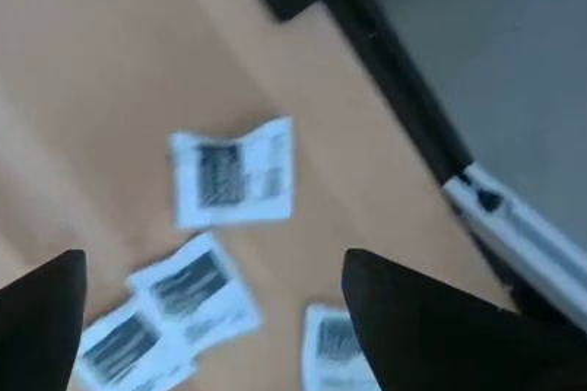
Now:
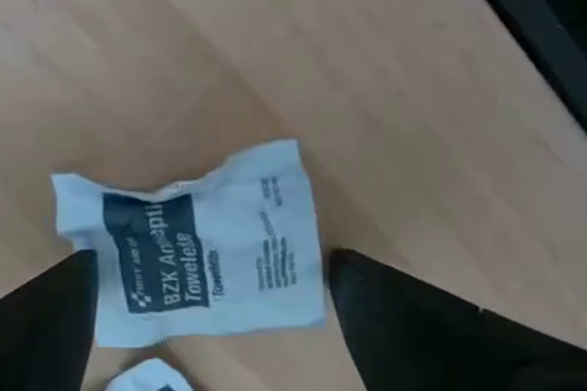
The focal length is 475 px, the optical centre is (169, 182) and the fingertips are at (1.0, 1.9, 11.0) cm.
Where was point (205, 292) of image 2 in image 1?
[239, 196]
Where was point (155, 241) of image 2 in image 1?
[218, 168]
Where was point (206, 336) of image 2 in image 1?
[235, 222]
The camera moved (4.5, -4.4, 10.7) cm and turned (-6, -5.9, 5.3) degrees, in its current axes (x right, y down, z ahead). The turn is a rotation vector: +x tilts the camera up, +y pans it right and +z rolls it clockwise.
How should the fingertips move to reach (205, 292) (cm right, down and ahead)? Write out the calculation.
Match in image 1: (239, 196)
Lens distortion: small
Without the rotation = (239, 196) rotated by (6, 5.9, -5.3) degrees = (289, 137)
Disparity in y = 137 - 292 = -155 px
Pixels from centre = 137 - 182 = -45 px
Depth = (focal length × move down - pixels from centre × move ahead) / disparity = (475 × (-4.4) - (-45) × 10.7) / (-155) = (-2090 - (-481.5)) / (-155) = -1608.5 / (-155) = 10.4 cm
Right of the camera = (x - centre x) × depth / focal length = (205 - 169) × 10.4 / 475 = 0.8 cm
Down from the camera = (y - centre y) × depth / focal length = (292 - 182) × 10.4 / 475 = 2.4 cm
Offset = (right, down, depth) - fingertips = (0.8, 2.4, 10.4) - (1.0, 1.9, 11.0) = (-0.2, 0.5, -0.6) cm
Is that point where the fingertips would close? yes
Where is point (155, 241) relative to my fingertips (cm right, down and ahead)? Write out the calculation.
Match in image 1: (218, 168)
Lens distortion: small
Without the rotation = (218, 168) rotated by (6, 5.9, -5.3) degrees = (265, 110)
Disparity in y = 110 - 241 = -131 px
Pixels from centre = 110 - 182 = -72 px
Depth = (focal length × move down - pixels from centre × move ahead) / disparity = (475 × (-4.4) - (-72) × 10.7) / (-131) = (-2090 - (-770.4)) / (-131) = -1319.6 / (-131) = 10.1 cm
Right of the camera = (x - centre x) × depth / focal length = (155 - 169) × 10.1 / 475 = -0.3 cm
Down from the camera = (y - centre y) × depth / focal length = (241 - 182) × 10.1 / 475 = 1.3 cm
Offset = (right, down, depth) - fingertips = (-0.3, 1.3, 10.1) - (1.0, 1.9, 11.0) = (-1.3, -0.6, -0.9) cm
Is that point where the fingertips would close? yes
